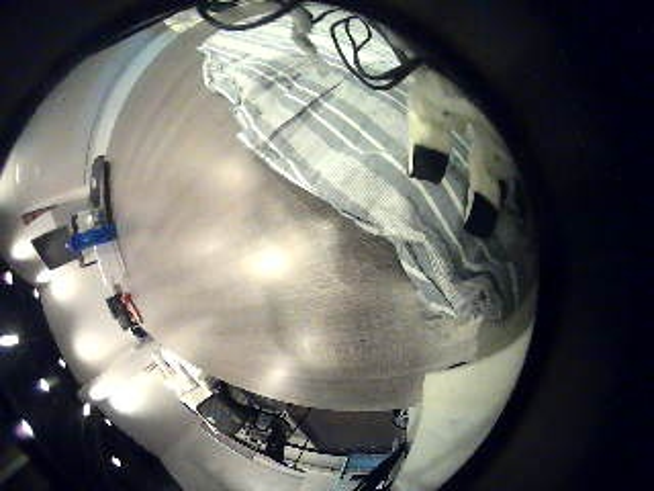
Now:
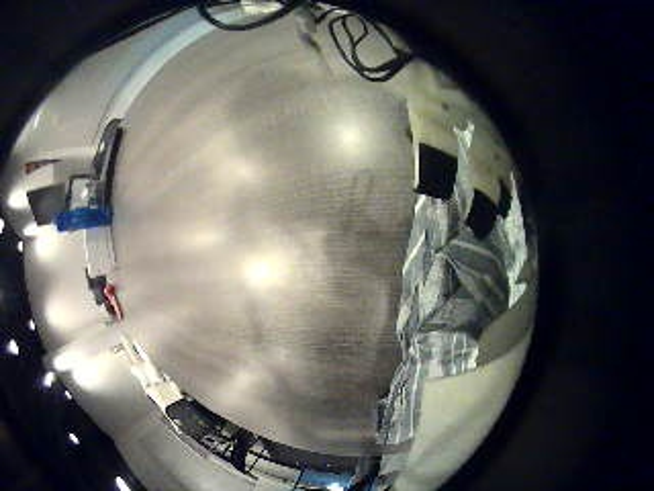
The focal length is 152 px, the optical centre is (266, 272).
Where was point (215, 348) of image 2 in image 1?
[191, 289]
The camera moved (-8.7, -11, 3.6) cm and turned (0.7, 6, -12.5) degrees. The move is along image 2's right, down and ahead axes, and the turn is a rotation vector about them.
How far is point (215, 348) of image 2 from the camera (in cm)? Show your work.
Same point in image 1: (191, 289)
Lens distortion: too large to triangulate
Estimated depth: about 20.4 cm
